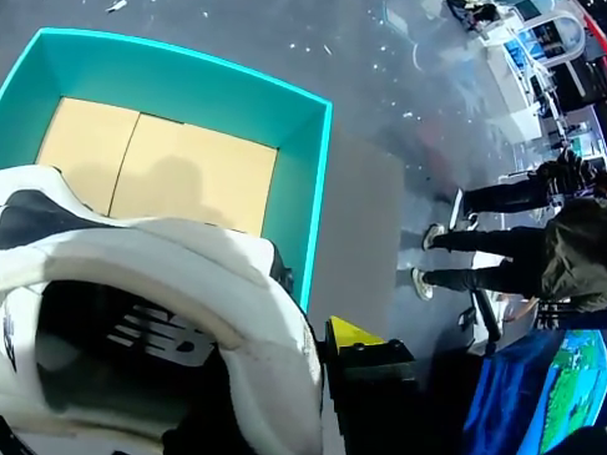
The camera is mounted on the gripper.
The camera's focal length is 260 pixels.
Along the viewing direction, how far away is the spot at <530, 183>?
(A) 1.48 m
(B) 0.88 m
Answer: A
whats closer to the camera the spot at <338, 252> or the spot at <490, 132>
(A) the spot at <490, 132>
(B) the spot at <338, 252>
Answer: B
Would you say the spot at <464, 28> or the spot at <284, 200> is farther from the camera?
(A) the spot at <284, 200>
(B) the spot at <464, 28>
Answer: B
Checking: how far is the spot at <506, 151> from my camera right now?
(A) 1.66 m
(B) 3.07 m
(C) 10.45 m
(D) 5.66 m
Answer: B
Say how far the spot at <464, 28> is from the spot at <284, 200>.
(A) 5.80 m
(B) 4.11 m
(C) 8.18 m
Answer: A
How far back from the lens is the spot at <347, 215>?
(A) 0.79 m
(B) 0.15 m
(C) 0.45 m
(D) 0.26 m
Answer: C
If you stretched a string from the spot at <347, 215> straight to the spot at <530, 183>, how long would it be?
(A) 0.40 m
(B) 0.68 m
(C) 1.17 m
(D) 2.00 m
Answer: D
